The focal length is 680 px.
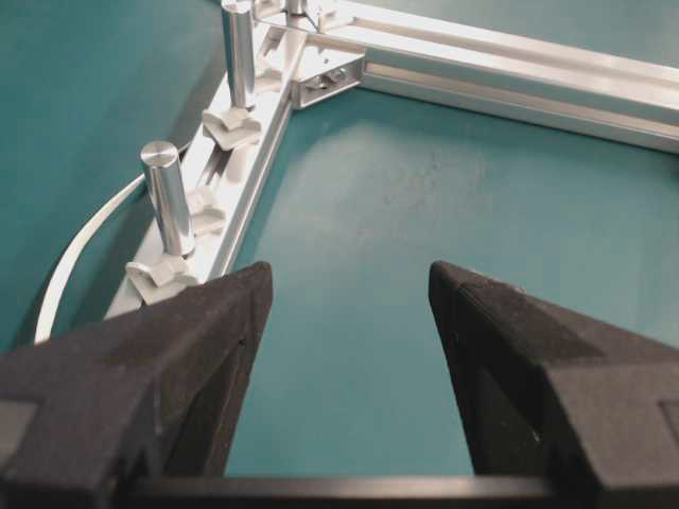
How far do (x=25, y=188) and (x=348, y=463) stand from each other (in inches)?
7.39

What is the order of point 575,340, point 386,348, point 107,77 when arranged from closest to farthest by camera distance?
point 575,340 < point 386,348 < point 107,77

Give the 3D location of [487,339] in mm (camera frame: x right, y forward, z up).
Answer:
(27, 114, -15)

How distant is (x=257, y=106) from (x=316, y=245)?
0.223ft

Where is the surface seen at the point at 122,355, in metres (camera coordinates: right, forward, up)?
(-0.028, 0.093, -0.015)

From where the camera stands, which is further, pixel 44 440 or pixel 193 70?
pixel 193 70

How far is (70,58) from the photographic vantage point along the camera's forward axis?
0.35 metres

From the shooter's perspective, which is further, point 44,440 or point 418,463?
point 418,463

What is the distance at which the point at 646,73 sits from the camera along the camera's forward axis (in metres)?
0.33

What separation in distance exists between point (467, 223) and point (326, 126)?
3.39 inches

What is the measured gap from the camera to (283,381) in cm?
26.1

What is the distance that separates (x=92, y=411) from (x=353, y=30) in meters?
0.29

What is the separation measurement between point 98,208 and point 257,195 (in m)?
0.07

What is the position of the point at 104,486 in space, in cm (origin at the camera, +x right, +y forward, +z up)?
(-2.4, 7.4, -2.6)

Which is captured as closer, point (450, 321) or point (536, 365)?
point (536, 365)

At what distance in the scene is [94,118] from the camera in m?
0.33

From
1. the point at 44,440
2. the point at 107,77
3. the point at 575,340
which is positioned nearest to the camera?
the point at 44,440

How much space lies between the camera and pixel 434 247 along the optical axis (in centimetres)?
30.1

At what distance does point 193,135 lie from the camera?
328 mm

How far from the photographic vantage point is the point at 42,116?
0.33m

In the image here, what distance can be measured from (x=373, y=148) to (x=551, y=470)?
0.26 m

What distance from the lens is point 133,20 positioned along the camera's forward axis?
0.37 metres

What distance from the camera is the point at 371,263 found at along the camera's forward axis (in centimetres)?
29.4
